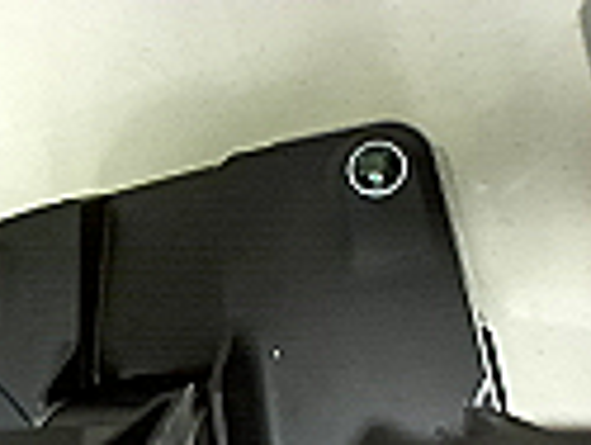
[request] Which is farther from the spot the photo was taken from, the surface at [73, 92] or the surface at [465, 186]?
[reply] The surface at [73, 92].
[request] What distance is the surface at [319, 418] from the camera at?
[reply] 38.5 centimetres.
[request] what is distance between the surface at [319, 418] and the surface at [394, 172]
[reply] 23.3 centimetres.
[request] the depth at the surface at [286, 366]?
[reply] 40.0 centimetres.
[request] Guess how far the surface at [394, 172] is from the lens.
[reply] 40.3 centimetres.
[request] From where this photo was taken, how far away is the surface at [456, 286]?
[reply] 38.3 centimetres.
